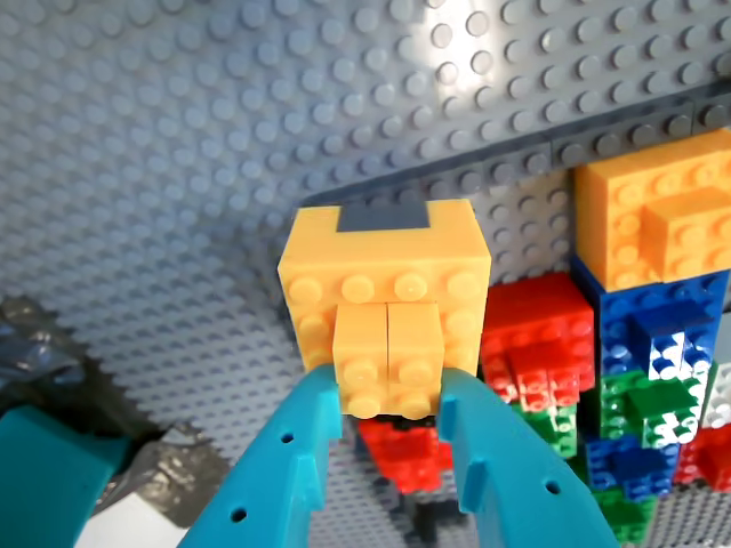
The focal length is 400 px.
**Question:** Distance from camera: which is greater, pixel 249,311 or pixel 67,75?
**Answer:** pixel 249,311

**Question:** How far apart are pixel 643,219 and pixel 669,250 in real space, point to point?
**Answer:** roughly 0.9 centimetres

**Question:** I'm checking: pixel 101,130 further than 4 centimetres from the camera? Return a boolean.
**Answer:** true

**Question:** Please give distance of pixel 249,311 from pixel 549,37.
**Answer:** roughly 10.8 centimetres

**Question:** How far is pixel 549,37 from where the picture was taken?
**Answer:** roughly 8.6 centimetres

